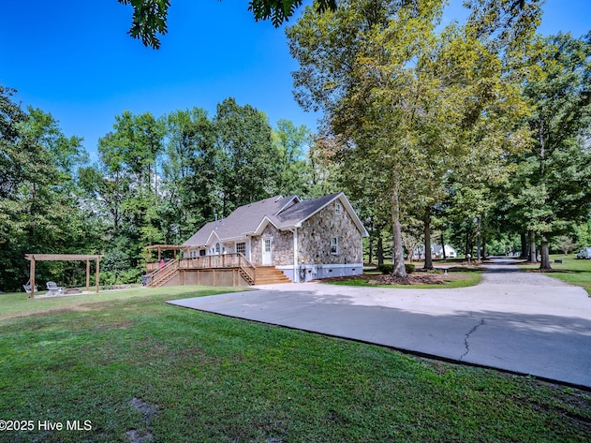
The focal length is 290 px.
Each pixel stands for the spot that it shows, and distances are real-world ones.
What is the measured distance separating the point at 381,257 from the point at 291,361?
28617 millimetres

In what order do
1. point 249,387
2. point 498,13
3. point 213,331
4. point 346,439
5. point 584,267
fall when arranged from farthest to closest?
point 584,267, point 498,13, point 213,331, point 249,387, point 346,439

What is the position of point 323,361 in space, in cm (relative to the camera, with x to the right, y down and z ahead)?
(37, 185, 375)

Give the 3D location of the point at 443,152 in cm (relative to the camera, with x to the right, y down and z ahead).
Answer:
(720, -337, 1388)

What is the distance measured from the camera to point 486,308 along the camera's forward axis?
22.8ft

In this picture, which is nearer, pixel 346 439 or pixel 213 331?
pixel 346 439

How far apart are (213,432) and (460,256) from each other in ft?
256

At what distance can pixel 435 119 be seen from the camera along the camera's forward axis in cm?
1244

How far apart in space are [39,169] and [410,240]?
39562mm

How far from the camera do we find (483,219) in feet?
78.2

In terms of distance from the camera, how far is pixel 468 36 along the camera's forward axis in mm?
11990

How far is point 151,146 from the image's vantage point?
33053 millimetres

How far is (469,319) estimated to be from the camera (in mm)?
5779

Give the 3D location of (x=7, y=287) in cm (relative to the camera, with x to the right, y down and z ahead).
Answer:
(-2250, 519, 2222)

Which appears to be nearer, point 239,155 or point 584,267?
point 584,267

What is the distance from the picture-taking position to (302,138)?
3561 cm

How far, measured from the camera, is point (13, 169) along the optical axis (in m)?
18.5

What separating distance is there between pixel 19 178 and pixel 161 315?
19.8 metres

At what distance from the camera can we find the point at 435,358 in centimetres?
377

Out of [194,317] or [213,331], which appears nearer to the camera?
[213,331]

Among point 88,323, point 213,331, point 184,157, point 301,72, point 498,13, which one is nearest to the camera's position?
point 213,331

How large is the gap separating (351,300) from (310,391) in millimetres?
6464

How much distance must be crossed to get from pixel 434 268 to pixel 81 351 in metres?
23.6
